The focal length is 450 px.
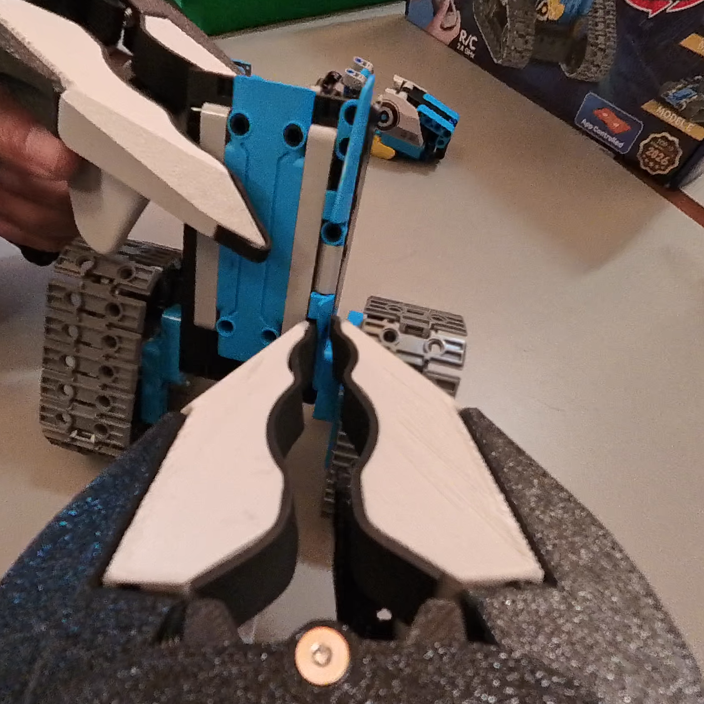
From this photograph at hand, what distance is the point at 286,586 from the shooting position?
74mm

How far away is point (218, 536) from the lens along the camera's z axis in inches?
2.64

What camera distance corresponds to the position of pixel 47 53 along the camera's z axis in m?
0.120

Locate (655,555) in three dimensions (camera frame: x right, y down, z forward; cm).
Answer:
(13.8, 9.4, 20.9)

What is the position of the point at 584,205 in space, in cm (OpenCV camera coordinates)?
(17.0, -10.7, 34.8)

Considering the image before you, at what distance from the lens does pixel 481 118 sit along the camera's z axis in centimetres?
39.8

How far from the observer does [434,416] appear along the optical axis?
0.309 feet

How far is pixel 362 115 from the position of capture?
12.5 centimetres

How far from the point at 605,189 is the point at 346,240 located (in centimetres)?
30.1

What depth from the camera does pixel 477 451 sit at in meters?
0.086

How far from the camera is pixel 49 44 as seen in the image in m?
0.123

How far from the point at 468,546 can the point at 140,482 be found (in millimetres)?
56

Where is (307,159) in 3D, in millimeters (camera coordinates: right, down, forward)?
(-13, -55, 132)

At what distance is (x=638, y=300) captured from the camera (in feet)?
0.982

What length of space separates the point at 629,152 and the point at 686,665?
0.417 metres
